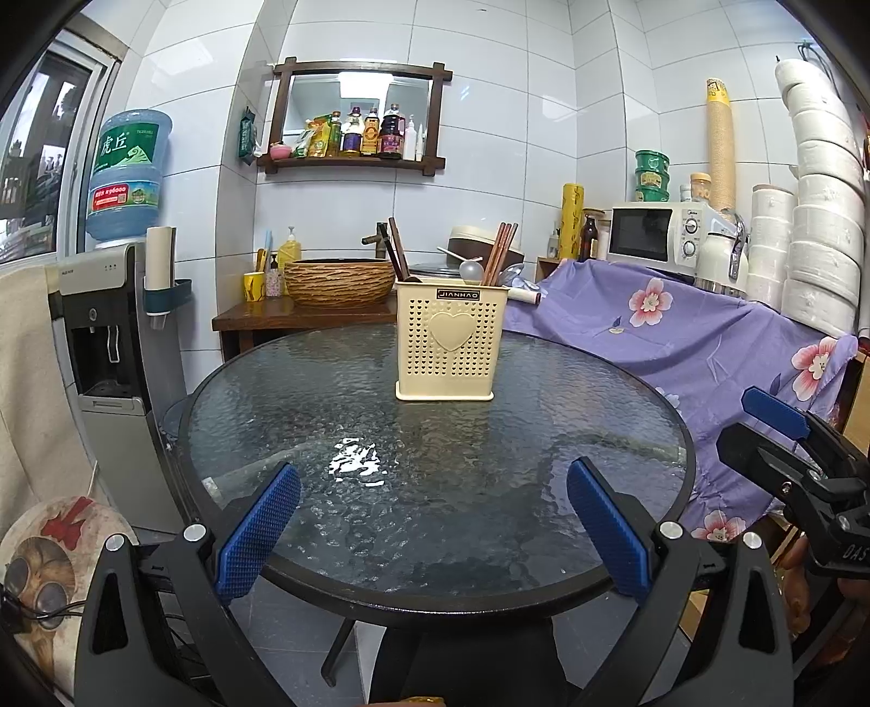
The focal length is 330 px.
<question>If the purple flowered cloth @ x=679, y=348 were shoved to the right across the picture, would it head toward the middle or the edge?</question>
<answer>the edge</answer>
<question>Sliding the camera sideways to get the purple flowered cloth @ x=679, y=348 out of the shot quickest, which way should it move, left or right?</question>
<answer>left</answer>
